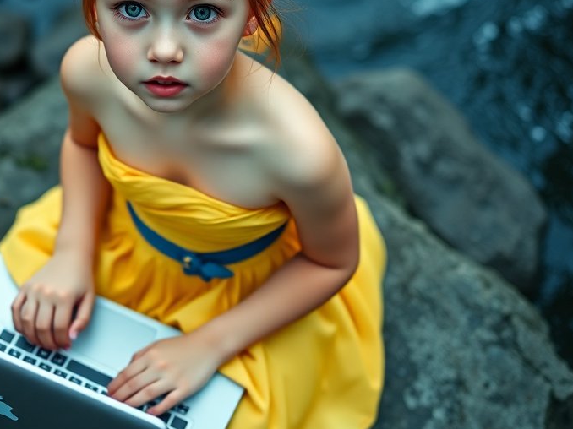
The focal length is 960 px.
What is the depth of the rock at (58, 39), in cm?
318.4
